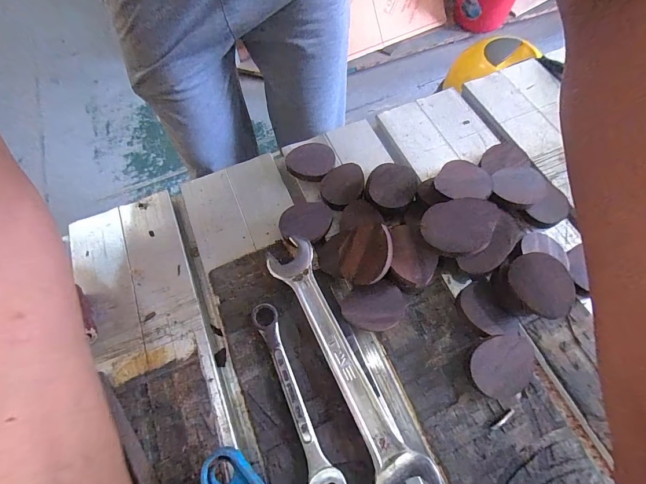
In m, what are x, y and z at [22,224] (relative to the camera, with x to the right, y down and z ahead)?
(-0.159, -0.009, 0.175)

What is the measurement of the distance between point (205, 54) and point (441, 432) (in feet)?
1.830

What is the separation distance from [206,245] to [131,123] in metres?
1.364

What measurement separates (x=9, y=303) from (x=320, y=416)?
17.8cm

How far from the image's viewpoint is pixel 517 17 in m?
1.453

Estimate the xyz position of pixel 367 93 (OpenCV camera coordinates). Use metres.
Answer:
(0.181, -0.608, 1.355)

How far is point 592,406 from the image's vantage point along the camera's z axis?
0.704 ft

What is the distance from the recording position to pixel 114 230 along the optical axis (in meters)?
0.287

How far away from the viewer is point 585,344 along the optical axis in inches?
9.02

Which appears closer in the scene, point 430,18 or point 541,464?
point 541,464

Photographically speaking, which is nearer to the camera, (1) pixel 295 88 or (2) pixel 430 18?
(1) pixel 295 88

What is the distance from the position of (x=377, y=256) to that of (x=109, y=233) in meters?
0.229

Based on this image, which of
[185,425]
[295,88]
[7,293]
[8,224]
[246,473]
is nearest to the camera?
[7,293]

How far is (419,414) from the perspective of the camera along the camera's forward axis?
0.217 m

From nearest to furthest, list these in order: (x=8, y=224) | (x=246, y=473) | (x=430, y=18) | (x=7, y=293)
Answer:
1. (x=7, y=293)
2. (x=8, y=224)
3. (x=246, y=473)
4. (x=430, y=18)

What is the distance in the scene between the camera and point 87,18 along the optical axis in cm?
152.4

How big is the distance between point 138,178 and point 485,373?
133.2 cm

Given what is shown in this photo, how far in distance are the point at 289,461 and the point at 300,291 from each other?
10.8 cm

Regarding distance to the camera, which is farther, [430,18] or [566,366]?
[430,18]

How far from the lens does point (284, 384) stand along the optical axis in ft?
0.727

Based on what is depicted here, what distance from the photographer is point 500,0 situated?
1.333 m

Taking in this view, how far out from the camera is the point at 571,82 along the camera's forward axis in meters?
0.182

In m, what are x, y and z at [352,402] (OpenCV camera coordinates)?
(0.019, 0.103, 0.213)
